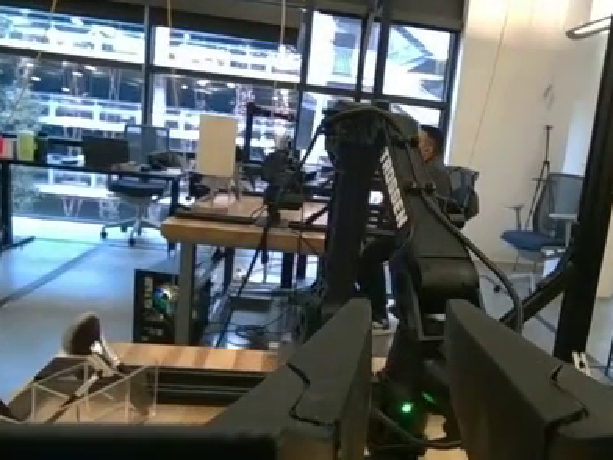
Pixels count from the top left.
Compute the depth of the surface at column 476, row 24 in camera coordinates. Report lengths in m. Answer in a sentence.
From the viewpoint of this photo, the surface at column 476, row 24 is 4.026 meters away.

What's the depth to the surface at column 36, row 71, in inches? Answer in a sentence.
The distance from the camera to the surface at column 36, row 71 is 169.5 inches.

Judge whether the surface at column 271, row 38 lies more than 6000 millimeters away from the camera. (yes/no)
No.

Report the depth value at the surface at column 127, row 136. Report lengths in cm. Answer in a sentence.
The surface at column 127, row 136 appears at a camera distance of 412.7 centimeters.

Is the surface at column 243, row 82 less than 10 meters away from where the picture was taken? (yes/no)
Yes.

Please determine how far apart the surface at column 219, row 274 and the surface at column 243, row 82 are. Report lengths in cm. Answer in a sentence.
Between the surface at column 219, row 274 and the surface at column 243, row 82, the distance is 195.0 centimeters.

